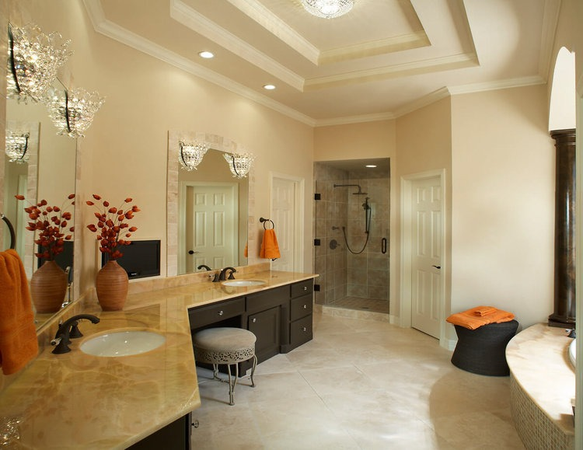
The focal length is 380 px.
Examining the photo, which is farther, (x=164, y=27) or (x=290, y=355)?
(x=290, y=355)

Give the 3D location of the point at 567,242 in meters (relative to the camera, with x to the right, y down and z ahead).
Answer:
(2.56, 0.17, 3.52)

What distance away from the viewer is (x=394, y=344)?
4176mm

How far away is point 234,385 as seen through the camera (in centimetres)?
282

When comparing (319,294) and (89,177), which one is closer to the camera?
(89,177)

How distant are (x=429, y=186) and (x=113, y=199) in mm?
3436

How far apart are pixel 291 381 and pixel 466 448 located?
138 centimetres

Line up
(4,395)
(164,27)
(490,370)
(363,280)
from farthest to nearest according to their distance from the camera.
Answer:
(363,280)
(490,370)
(164,27)
(4,395)

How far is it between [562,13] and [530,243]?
84.8 inches

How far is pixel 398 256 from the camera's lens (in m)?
4.93

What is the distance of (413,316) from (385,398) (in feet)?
6.76

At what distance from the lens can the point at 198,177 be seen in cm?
352

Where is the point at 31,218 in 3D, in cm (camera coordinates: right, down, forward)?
(-101, -3, 148)

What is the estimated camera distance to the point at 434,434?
2.43 metres

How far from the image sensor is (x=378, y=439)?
92.4 inches

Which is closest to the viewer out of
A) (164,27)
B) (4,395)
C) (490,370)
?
(4,395)

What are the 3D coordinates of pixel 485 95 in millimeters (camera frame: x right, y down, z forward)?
(2010, -1345, 3930)

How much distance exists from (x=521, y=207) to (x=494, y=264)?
63cm

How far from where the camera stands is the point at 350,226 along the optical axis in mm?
6781

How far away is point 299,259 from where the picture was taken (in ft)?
17.0

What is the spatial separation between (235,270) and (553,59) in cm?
326

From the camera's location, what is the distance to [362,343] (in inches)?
166

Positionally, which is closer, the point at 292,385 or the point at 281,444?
the point at 281,444
